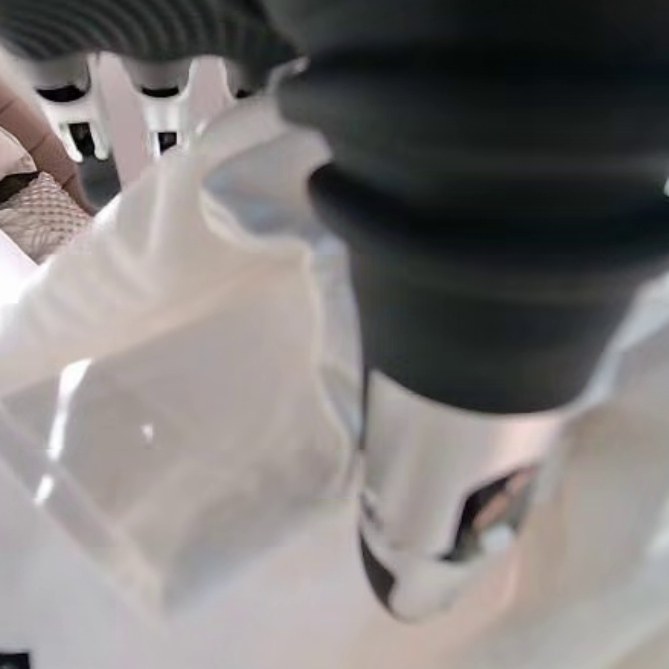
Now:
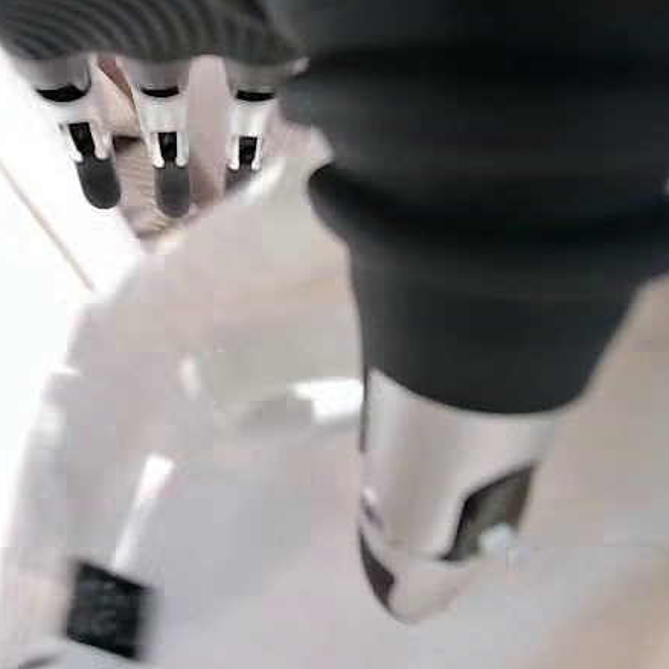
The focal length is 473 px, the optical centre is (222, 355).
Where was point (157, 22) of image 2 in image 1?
on the gripper
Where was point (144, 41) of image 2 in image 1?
on the gripper
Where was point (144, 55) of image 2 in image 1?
on the gripper
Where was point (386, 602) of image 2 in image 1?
on the gripper
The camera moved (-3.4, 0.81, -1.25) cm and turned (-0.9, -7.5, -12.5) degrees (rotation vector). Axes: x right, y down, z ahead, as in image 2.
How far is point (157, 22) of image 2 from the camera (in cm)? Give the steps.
Same point in image 1: it moves with the camera, so can't triangulate
Depth ≈ 6.8 cm
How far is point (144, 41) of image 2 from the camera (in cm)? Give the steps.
Same point in image 1: it moves with the camera, so can't triangulate
Depth ≈ 7.2 cm
